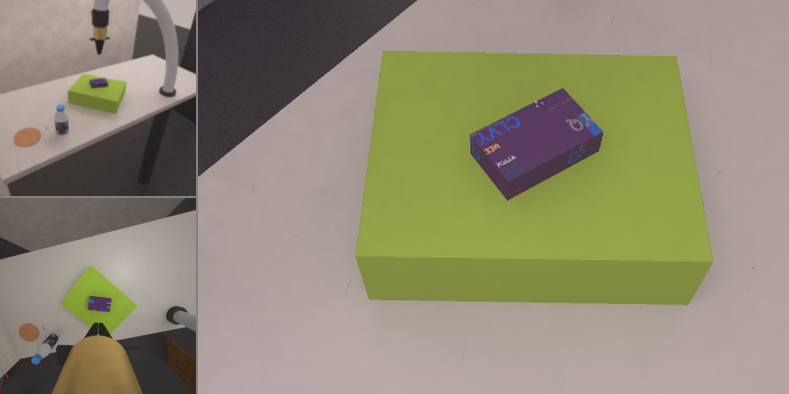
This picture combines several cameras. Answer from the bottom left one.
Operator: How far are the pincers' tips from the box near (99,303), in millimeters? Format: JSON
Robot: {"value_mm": 139}
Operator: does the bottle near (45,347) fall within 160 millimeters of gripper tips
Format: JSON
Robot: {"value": false}
